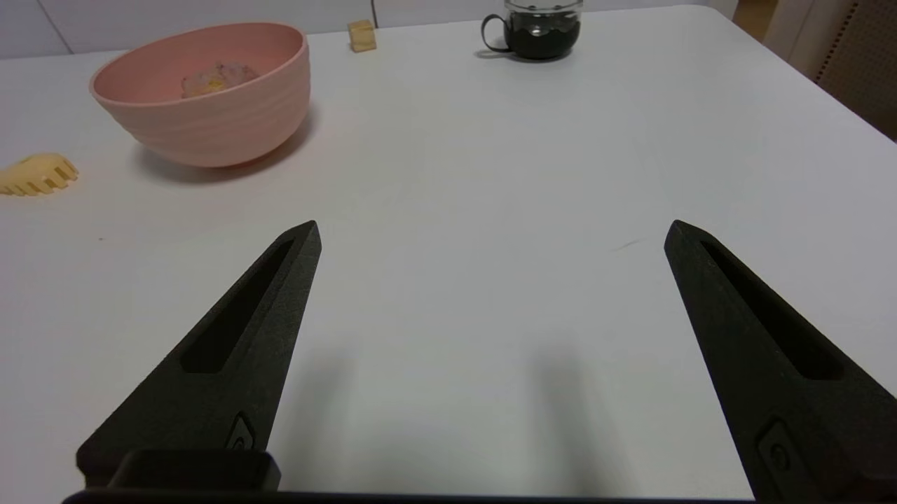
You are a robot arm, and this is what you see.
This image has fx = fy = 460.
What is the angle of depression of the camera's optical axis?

43°.

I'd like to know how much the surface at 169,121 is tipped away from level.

74°.

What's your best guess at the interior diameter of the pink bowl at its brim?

14 centimeters.

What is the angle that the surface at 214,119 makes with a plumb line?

20°.

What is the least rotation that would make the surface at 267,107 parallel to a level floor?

69°.

